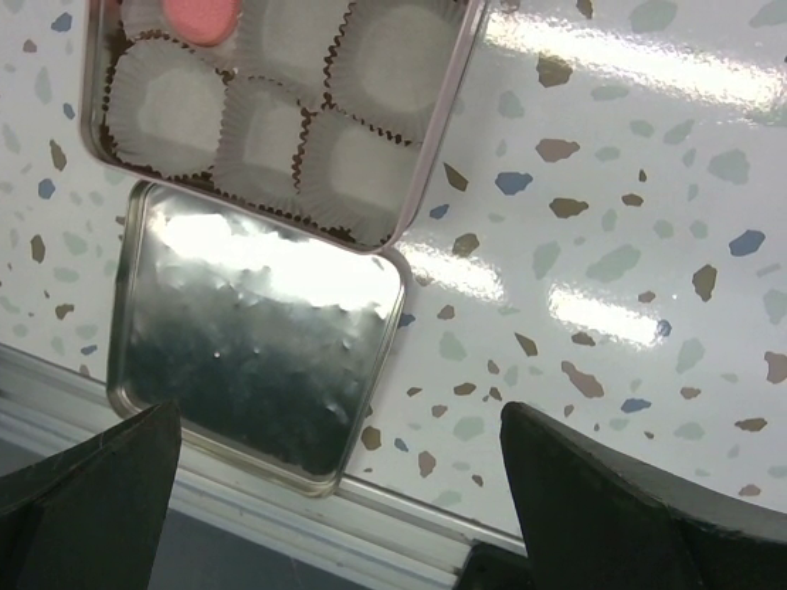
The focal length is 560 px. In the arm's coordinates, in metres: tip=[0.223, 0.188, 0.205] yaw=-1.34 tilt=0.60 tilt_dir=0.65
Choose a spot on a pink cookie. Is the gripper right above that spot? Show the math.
Pink cookie: at (206, 21)
Going straight down, the gripper lands at: (432, 273)
Error right in the image ≈ -0.125 m
Error up in the image ≈ 0.135 m
Image right, in the arm's axes = (cos(yaw), sin(yaw)) = (cos(-1.34), sin(-1.34)) = (0.229, -0.973)
Image up, in the arm's axes = (-sin(yaw), cos(yaw)) = (0.973, 0.229)
Move = error right × image right + error up × image up = -0.125 × (0.229, -0.973) + 0.135 × (0.973, 0.229) = (0.103, 0.153) m
New position = tip + move = (0.223, 0.188) + (0.103, 0.153) = (0.326, 0.341) m
Distance to move = √(0.103² + 0.153²) = 0.184 m
Lined up (within 0.02 m)? 0.184 ≥ 0.02, so no
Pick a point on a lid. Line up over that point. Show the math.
Lid: at (253, 322)
Going straight down, the gripper lands at: (432, 273)
Error right in the image ≈ -0.117 m
Error up in the image ≈ -0.039 m
Image right, in the arm's axes = (cos(yaw), sin(yaw)) = (cos(-1.34), sin(-1.34)) = (0.229, -0.973)
Image up, in the arm's axes = (-sin(yaw), cos(yaw)) = (0.973, 0.229)
Move = error right × image right + error up × image up = -0.117 × (0.229, -0.973) + (-0.039) × (0.973, 0.229) = (-0.065, 0.105) m
New position = tip + move = (0.223, 0.188) + (-0.065, 0.105) = (0.158, 0.293) m
Distance to move = √((-0.065)² + 0.105²) = 0.123 m
Already lined up (within 0.02 m)? 0.123 ≥ 0.02, so no
